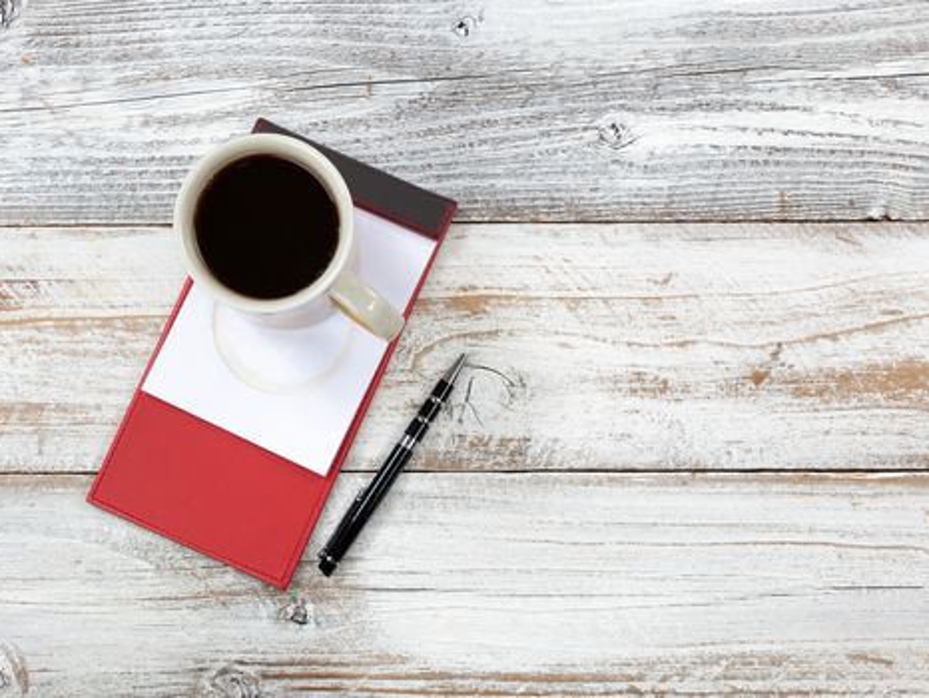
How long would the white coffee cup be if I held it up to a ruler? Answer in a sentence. The maximum extent of the white coffee cup is roughly 122 mm.
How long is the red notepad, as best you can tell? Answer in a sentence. Measured end to end, the red notepad is approximately 226 mm.
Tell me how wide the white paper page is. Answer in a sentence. Measured across, the white paper page comes to 113 mm.
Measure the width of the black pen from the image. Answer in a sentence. A grasp on the black pen requires a jaw opening of about 10 mm.
